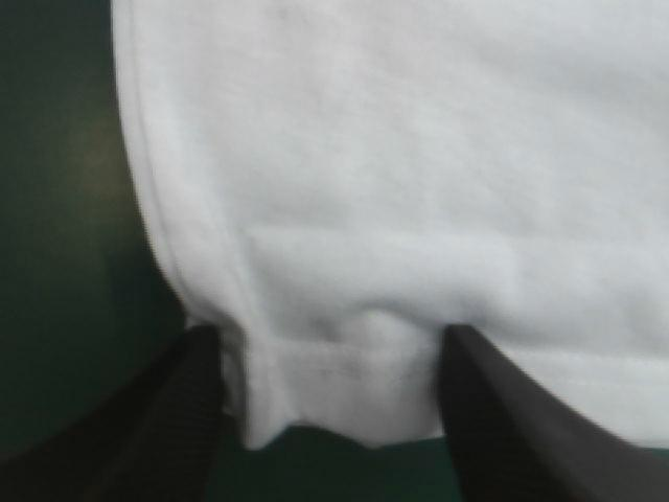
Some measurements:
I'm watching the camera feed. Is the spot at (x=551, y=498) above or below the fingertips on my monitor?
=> Below.
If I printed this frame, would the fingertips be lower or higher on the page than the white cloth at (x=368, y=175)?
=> Lower.
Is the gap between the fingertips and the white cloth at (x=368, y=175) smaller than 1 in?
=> No.
